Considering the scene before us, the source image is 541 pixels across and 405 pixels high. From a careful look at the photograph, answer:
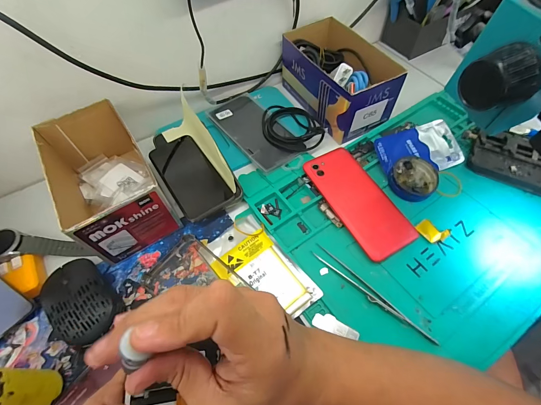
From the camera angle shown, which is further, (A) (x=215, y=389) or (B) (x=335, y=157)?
(B) (x=335, y=157)

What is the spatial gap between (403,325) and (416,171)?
21.4 cm

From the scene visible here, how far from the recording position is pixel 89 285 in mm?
308

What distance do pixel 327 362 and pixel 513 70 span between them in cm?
27.4

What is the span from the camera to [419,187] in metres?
0.38

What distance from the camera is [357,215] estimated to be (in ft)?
1.18

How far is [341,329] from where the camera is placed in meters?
0.30

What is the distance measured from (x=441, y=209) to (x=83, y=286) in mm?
441

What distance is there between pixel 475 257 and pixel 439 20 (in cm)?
43.6

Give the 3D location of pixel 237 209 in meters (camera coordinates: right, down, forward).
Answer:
(-0.045, 0.009, 0.392)

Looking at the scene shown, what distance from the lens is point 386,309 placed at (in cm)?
30.8

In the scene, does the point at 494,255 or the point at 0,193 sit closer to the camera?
the point at 494,255

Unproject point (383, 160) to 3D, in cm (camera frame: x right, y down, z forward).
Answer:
(16.3, -6.0, 40.9)

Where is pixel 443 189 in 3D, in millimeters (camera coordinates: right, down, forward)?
(240, -19, 394)

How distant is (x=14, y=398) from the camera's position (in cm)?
23.0

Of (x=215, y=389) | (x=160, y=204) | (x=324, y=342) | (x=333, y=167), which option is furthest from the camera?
(x=333, y=167)

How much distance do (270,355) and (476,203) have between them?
0.37 meters

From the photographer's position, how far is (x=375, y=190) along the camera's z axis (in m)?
0.38

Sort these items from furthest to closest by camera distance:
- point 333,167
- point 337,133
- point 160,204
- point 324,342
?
point 337,133 → point 333,167 → point 160,204 → point 324,342

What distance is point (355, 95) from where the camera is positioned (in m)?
0.38

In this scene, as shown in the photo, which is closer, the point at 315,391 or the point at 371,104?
the point at 315,391

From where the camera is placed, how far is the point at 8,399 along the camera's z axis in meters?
0.23

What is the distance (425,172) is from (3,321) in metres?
0.53
